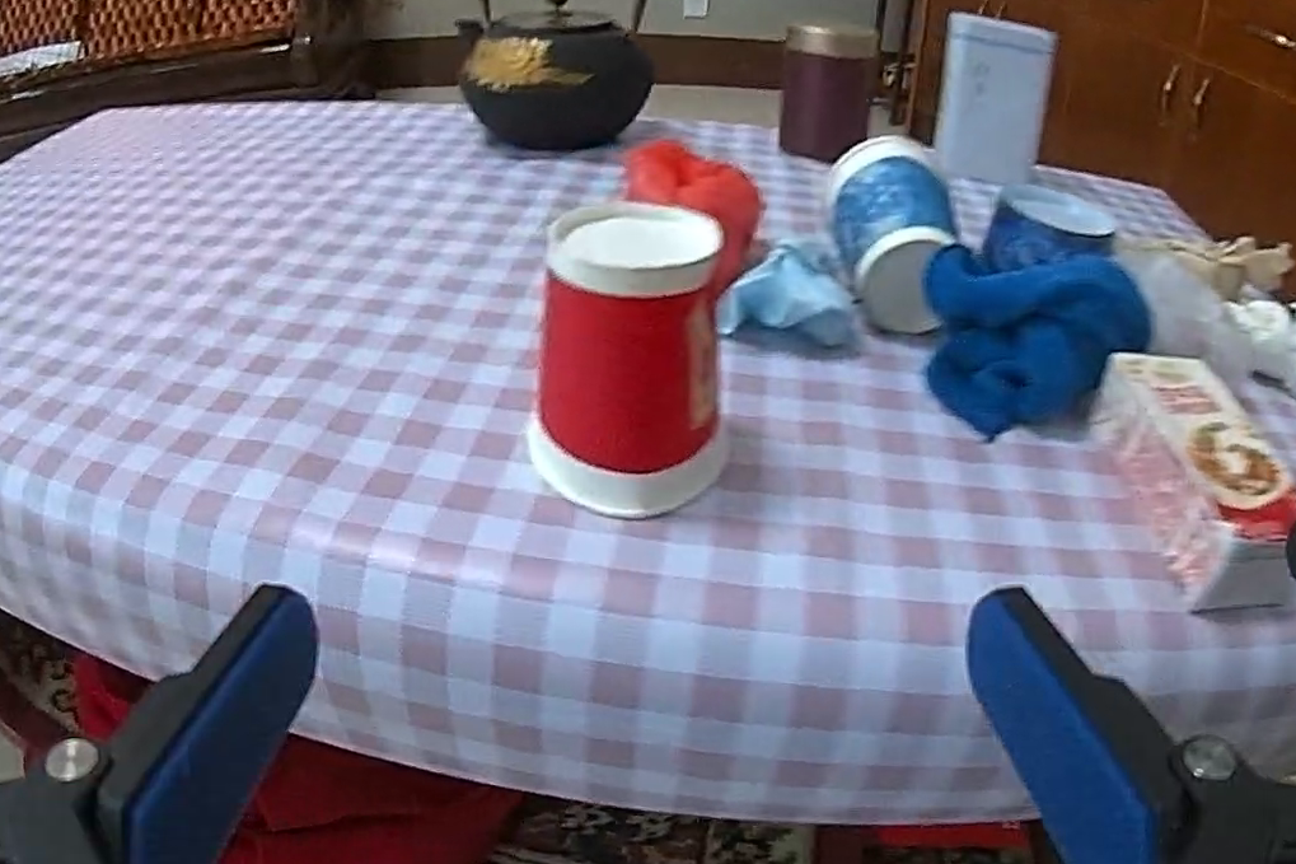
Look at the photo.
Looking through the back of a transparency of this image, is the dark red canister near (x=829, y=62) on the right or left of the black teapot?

left

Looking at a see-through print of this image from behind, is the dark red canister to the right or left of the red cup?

left

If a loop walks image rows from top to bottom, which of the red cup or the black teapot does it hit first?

the black teapot

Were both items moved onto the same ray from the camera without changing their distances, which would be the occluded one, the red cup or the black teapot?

the black teapot

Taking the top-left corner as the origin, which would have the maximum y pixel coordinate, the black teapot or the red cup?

the red cup

